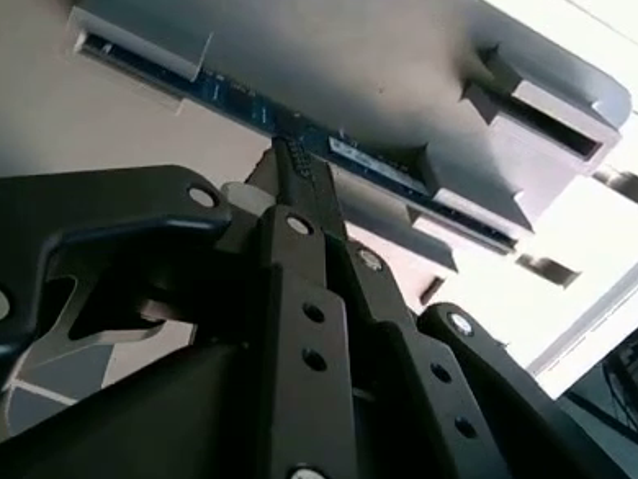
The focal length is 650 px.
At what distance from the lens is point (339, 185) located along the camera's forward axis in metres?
0.213

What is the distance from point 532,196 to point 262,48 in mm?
101

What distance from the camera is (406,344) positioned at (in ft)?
0.333

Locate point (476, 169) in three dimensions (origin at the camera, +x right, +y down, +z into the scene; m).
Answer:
(0.049, -0.022, 0.212)

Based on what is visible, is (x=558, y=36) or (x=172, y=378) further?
(x=558, y=36)

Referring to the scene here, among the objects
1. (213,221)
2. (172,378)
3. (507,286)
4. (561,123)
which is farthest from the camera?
(507,286)

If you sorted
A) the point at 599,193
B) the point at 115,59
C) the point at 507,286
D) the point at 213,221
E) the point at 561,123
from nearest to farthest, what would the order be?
the point at 213,221 < the point at 115,59 < the point at 561,123 < the point at 599,193 < the point at 507,286

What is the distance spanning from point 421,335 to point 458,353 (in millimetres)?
16

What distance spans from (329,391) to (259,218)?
49 mm

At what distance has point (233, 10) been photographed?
18.0 cm

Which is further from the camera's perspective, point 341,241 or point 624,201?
point 624,201

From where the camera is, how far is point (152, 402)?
76mm

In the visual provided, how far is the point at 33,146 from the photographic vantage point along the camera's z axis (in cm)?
19.8

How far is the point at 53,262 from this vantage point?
0.088m

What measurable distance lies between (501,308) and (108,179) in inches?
7.25

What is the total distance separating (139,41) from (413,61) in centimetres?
7.9

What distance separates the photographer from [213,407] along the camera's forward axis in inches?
3.16

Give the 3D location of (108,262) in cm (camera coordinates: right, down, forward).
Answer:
(-3.3, 0.4, 10.0)

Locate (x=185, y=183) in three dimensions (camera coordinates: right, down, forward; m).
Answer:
(-0.024, -0.010, 0.117)

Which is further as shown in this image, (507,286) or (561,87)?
(507,286)

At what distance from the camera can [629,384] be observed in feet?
3.959

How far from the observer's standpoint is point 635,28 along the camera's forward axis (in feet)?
0.642
